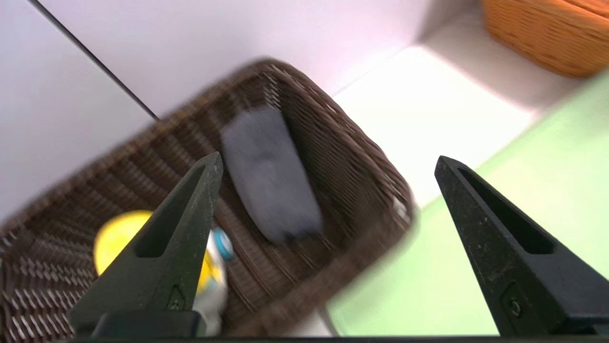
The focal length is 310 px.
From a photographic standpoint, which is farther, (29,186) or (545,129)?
(545,129)

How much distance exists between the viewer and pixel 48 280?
261 mm

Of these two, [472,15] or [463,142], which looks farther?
[472,15]

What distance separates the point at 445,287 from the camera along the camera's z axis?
24.7 cm

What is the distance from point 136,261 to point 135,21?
0.190 m

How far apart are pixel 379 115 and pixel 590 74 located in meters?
0.200

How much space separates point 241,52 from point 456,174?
0.212 metres

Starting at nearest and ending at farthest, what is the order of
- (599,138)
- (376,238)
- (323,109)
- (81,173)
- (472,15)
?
(376,238)
(323,109)
(81,173)
(599,138)
(472,15)

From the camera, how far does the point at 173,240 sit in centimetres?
8.1

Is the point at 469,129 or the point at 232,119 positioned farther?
the point at 469,129

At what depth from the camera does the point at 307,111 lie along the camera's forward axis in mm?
247

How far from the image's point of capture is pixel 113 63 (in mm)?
212

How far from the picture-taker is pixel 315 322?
0.259 m

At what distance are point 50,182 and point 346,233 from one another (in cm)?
25.6

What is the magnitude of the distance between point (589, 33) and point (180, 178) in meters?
0.386

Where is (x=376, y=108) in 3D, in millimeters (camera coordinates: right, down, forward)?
(83, -75, 353)

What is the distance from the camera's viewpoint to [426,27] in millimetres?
372

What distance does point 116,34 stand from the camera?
0.658ft

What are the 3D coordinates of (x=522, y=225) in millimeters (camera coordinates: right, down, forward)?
(62, 15, 87)

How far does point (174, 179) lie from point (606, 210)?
14.61 inches

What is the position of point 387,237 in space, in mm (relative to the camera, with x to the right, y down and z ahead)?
(49, 37, 179)

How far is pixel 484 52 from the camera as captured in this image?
13.81 inches

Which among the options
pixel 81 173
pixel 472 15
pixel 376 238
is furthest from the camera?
pixel 472 15
